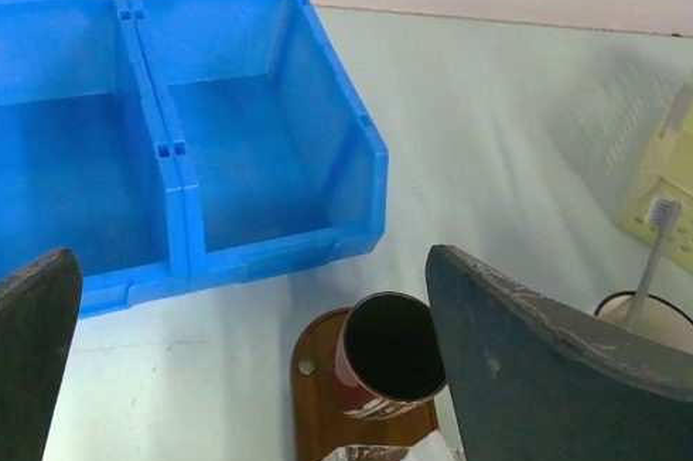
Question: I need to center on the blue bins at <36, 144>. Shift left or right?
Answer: left

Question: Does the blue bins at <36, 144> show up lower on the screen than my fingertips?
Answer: no

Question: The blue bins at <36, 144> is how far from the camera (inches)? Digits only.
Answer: 20.6

